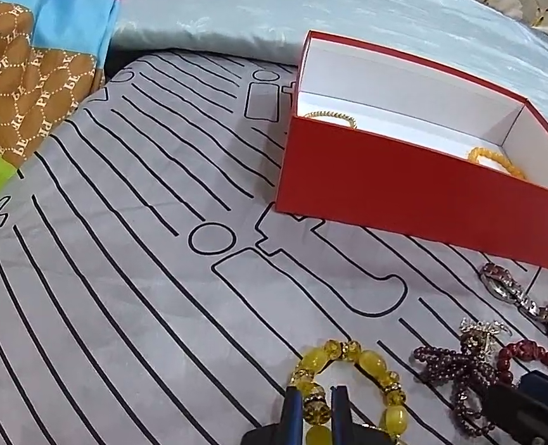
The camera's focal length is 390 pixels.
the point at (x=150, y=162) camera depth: 256 millimetres
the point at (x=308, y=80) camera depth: 357 millimetres
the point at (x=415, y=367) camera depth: 173 millimetres
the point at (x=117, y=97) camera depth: 320 millimetres
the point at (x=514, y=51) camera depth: 702 millimetres
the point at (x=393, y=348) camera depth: 180 millimetres
